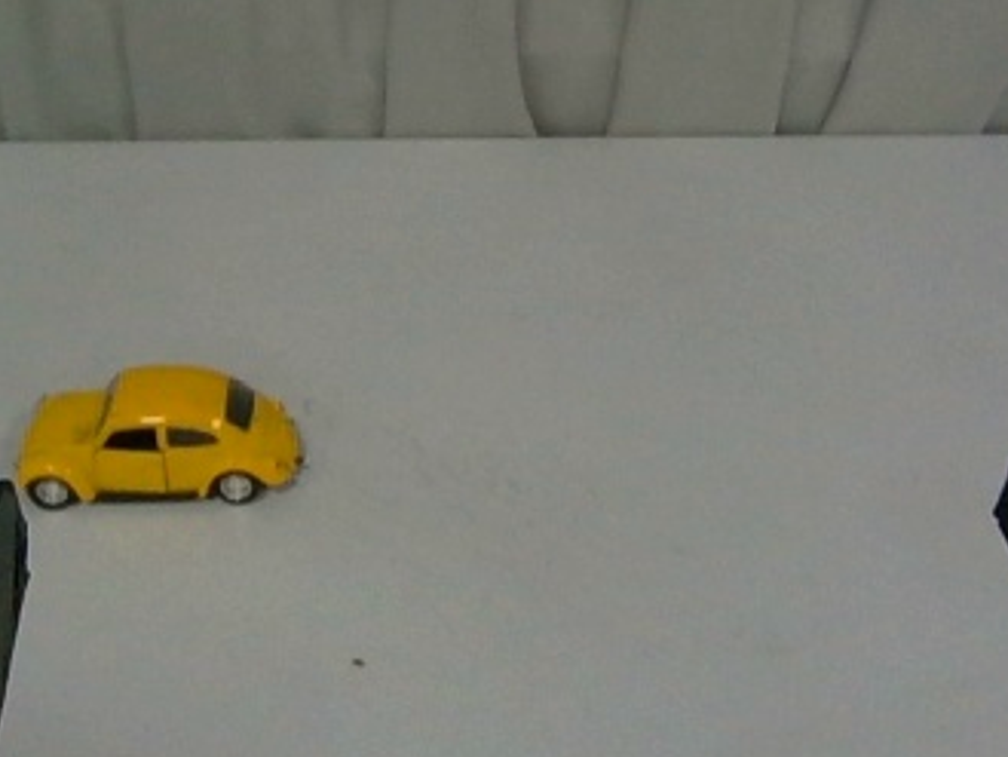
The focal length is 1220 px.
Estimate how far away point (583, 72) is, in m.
0.664
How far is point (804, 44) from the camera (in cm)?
65.2
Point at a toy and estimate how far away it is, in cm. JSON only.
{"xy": [173, 430], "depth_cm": 43.3}
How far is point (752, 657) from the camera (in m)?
0.401
